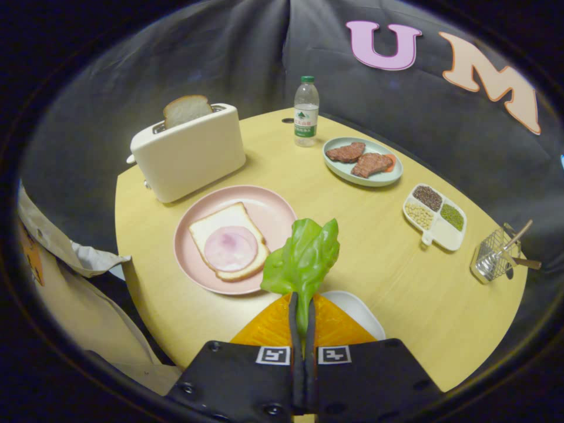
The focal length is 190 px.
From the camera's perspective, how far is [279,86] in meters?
0.762

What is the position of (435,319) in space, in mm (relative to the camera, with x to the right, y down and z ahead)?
(243, 203, 188)

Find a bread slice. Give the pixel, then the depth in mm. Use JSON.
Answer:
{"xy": [224, 227], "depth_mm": 297}

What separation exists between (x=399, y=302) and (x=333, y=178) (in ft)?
1.037

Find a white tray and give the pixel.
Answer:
(358, 311)

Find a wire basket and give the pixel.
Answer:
(493,257)

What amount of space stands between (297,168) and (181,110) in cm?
30.0

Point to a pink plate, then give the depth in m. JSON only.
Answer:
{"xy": [271, 209], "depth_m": 0.335}

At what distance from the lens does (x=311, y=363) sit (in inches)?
2.13

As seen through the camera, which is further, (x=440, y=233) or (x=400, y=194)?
(x=400, y=194)

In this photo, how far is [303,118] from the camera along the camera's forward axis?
1.387ft

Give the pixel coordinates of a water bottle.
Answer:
[306, 111]

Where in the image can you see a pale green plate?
[342, 168]

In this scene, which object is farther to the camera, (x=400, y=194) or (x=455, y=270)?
(x=400, y=194)

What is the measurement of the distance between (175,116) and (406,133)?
2.072 ft

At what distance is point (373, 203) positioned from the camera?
0.358 meters

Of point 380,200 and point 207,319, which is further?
point 380,200

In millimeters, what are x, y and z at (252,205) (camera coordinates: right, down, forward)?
(-54, -13, 345)

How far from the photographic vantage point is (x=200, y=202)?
0.337 meters

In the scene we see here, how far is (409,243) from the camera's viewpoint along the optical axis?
0.291 metres

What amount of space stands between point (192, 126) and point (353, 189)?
34.9 centimetres

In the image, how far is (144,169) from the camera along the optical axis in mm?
276

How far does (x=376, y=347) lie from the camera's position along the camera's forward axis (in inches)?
2.13
